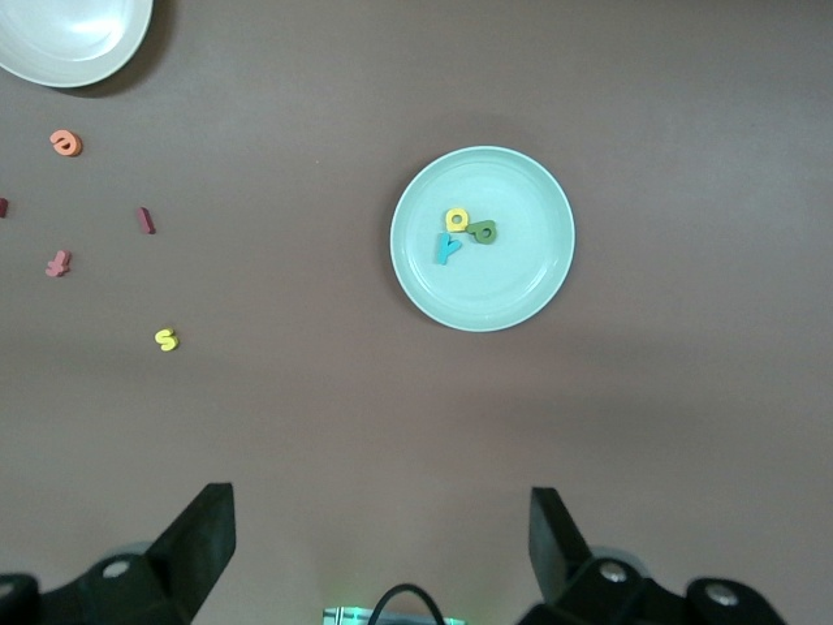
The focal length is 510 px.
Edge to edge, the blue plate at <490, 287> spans 20 cm.
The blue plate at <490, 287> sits 57 cm from the camera.
